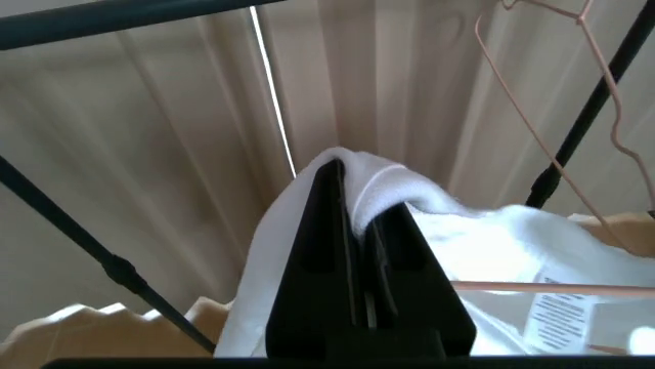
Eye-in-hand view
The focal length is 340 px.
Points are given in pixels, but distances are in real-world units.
**Q: distance between the spot at pixel (175, 198) and the spot at pixel (163, 82)?**
That's roughly 12 in.

**How far apart are the spot at pixel (242, 235) and the spot at pixel (150, 168) in real space, point to point?**
Just about 13 in.

**Distance between the spot at pixel (457, 173) and the spot at pixel (178, 114) please**
About 28 in apart.

**Would the spot at pixel (178, 114) be more than 49 in from the camera in this shot?**
no

**Could you check if the spot at pixel (457, 173) is closer to the camera than 20 in?**
no

**Tell me how far into the scene the spot at pixel (175, 198) sits, measured from the camera.**
Around 31 in.

**How far is the spot at pixel (457, 49) from me, looking through this camera?**
Maybe 25 in.

**Let me know the depth of the spot at pixel (242, 235).**
Around 38 in.

